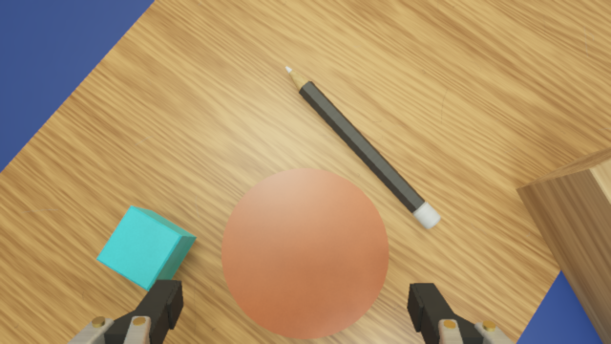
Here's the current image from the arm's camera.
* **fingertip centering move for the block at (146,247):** Left 7.3cm, up 1.3cm.
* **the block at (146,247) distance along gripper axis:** 2.0cm.
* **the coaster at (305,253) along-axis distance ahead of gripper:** 4.1cm.
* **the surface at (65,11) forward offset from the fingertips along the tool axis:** 11.9cm.
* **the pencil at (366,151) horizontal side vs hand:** Right.
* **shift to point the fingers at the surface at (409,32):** Right 7.0cm, up 11.2cm.
